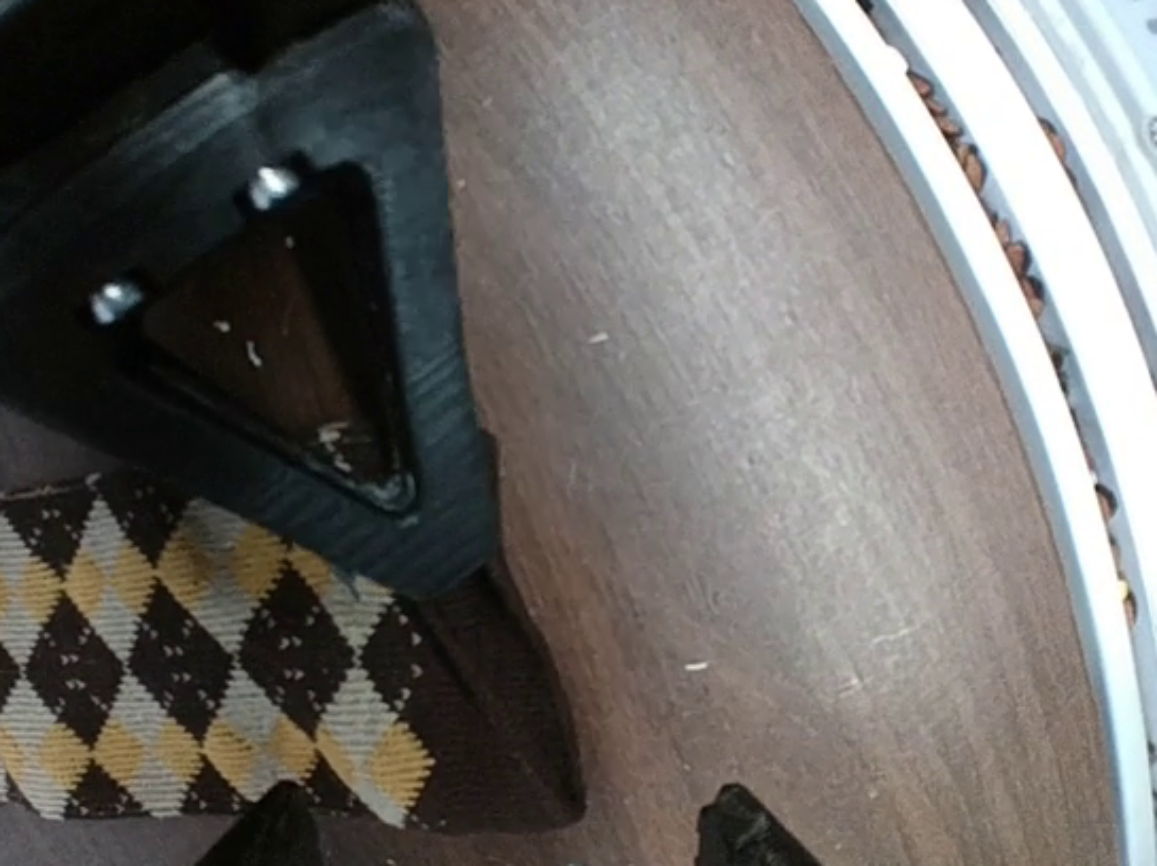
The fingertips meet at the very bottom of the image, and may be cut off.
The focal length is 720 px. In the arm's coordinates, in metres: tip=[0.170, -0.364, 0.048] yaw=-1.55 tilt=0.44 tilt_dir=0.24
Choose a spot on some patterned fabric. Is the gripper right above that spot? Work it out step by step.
Patterned fabric: at (102, 646)
Going straight down, the gripper lands at: (523, 755)
Offset right in the image ≈ -0.088 m
Offset up in the image ≈ 0.013 m
Image right, in the arm's axes = (cos(yaw), sin(yaw)) = (cos(-1.55), sin(-1.55)) = (0.021, -1.000)
Image up, in the arm's axes = (-sin(yaw), cos(yaw)) = (1.000, 0.021)
Move = offset right · image right + offset up · image up = -0.088 · (0.021, -1.000) + 0.013 · (1.000, 0.021) = (0.011, 0.088) m
Goal = tip + move = (0.170, -0.364) + (0.011, 0.088) = (0.181, -0.276) m
Length of the move = √(0.011² + 0.088²) = 0.089 m
Lined up (within 0.02 m)? 0.089 ≥ 0.02, so no
